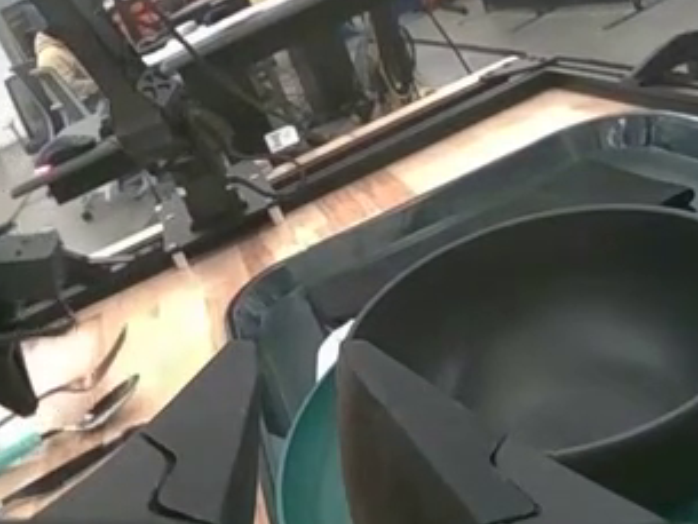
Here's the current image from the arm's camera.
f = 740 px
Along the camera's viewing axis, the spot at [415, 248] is 57.2 cm out.
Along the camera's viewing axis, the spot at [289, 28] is 132.4 cm out.
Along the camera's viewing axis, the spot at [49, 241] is 49.0 cm out.
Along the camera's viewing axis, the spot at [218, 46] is 129.3 cm out.
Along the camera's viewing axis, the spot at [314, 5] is 132.4 cm out.
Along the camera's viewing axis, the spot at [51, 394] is 57.8 cm out.
